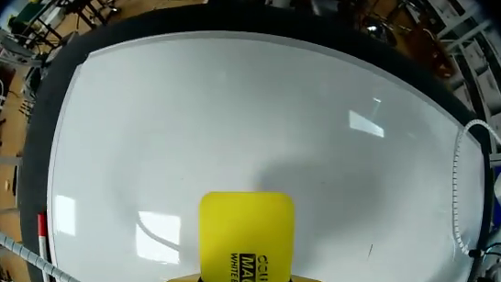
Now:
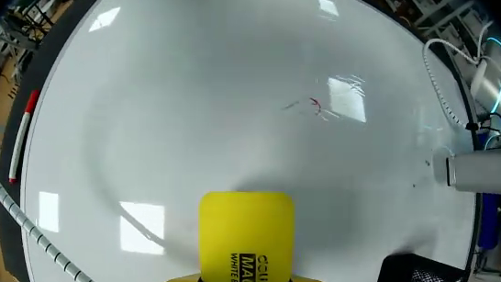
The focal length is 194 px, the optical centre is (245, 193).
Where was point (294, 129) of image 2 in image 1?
out of view
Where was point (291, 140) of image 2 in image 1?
out of view
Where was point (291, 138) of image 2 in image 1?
out of view
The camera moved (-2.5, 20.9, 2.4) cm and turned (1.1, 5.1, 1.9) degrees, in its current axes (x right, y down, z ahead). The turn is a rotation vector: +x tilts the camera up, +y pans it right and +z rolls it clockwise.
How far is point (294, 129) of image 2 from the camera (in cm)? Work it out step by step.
Same point in image 1: out of view, so can't triangulate
Depth by eye ~ 15.9 cm
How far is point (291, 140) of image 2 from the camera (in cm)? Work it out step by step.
Same point in image 1: out of view, so can't triangulate
Depth by eye ~ 15.9 cm
